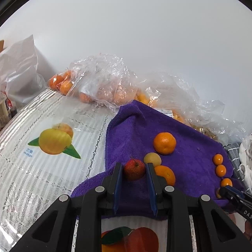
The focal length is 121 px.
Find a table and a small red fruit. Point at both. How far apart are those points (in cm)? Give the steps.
Table: at (38, 166), depth: about 11.6 cm
Small red fruit: at (133, 169), depth: about 11.0 cm
Offset across the image: about 12.5 cm
Depth offset = 11.6 - 11.0 = 0.6 cm
Total distance = sqrt(offset across the image^2 + depth offset^2) = sqrt(12.5^2 + 0.6^2) = 12.5 cm
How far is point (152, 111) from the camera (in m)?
0.270
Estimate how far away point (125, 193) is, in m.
0.109
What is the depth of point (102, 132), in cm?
20.9
